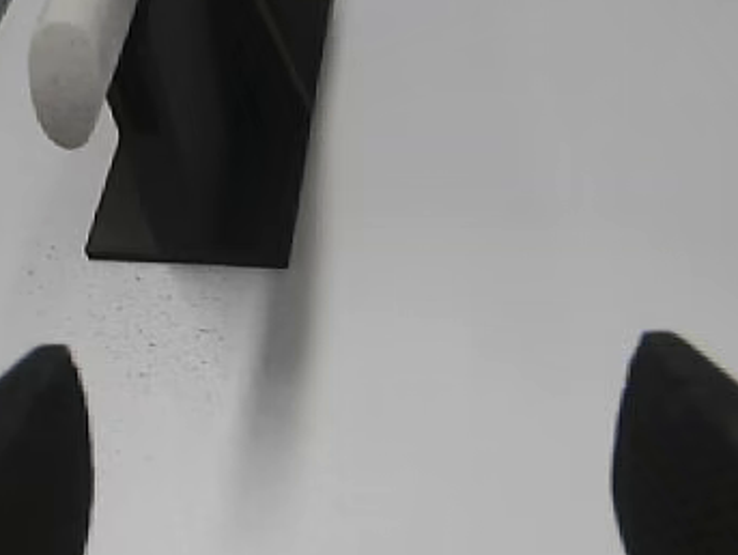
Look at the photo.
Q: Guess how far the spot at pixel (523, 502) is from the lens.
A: Around 34.5cm.
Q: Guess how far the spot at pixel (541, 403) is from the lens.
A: Around 36.3cm.
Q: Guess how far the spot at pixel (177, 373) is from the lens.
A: Around 37.5cm.
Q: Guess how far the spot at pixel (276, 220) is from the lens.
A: Around 40.5cm.
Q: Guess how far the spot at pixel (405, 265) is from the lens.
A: Around 39.6cm.
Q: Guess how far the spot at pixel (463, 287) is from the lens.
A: Around 39.0cm.
